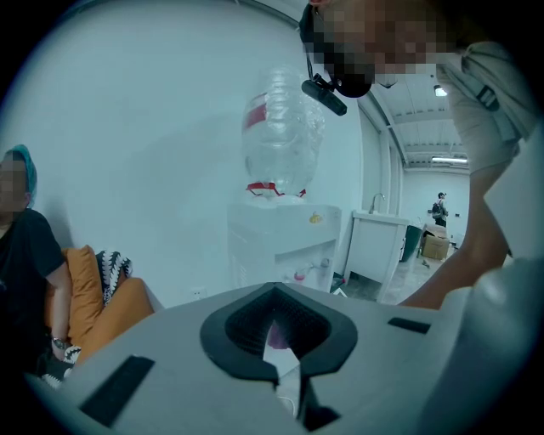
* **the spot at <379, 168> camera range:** 85.8 inches.
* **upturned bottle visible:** Yes.
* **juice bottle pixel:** No juice bottle visible.
